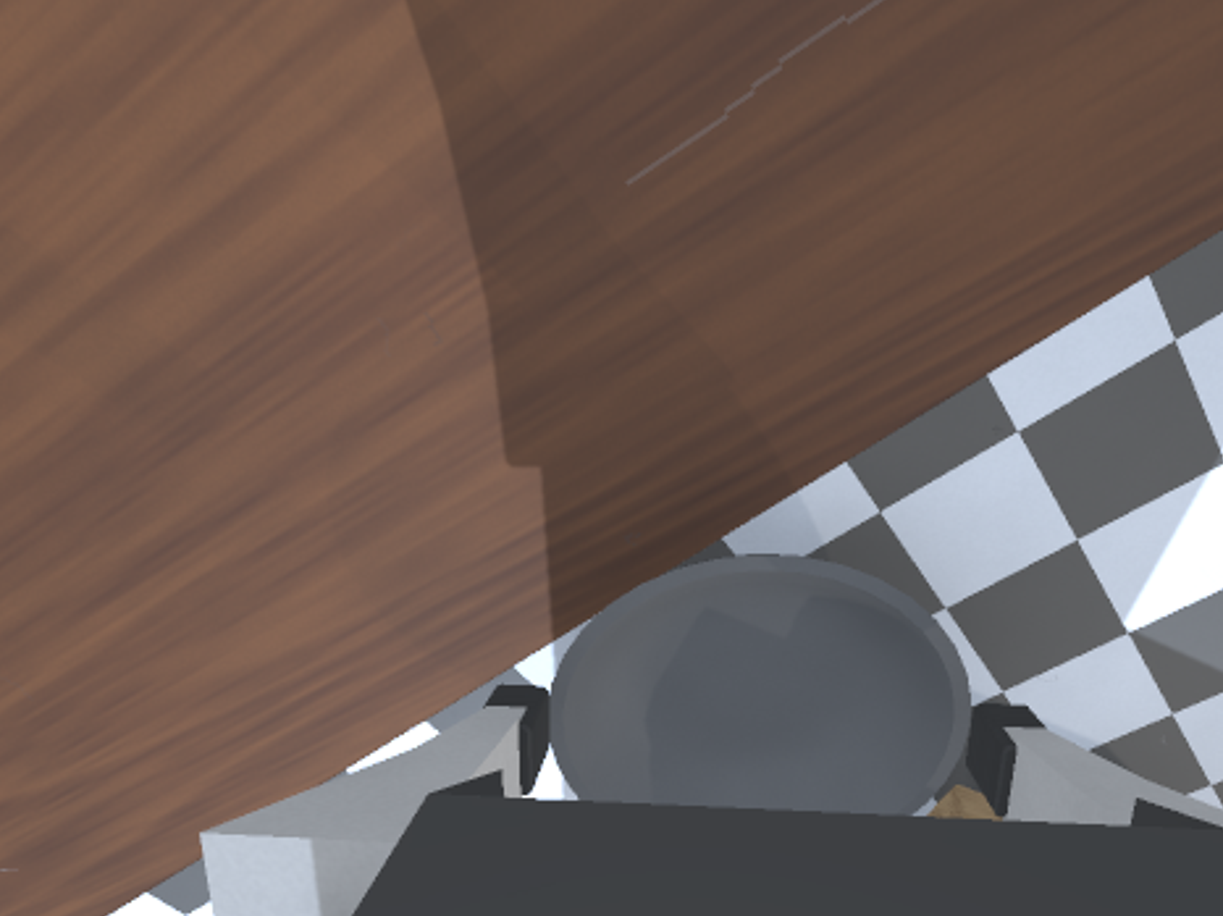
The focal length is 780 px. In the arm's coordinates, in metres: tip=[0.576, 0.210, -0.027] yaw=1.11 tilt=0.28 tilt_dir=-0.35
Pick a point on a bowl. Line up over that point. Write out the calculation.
Bowl: pixel (762, 691)
Spot straight below the gripper: (748, 648)
Offset right in the picture ≈ 0.003 m
Offset up in the picture ≈ -0.011 m
Picture right, in the arm's axes = (cos(yaw), sin(yaw)) = (cos(1.11), sin(1.11)) = (0.445, 0.896)
Picture up, in the arm's axes = (-sin(yaw), cos(yaw)) = (-0.896, 0.445)
Move = offset right × picture right + offset up × picture up = 0.003 × (0.445, 0.896) + (-0.011) × (-0.896, 0.445) = (0.011, -0.002) m
New position = tip + move = (0.576, 0.210) + (0.011, -0.002) = (0.587, 0.208) m
Length of the move = √(0.011² + (-0.002)²) = 0.011 m
Lined up before moving (within 0.02 m)? 0.011 < 0.02, so yes
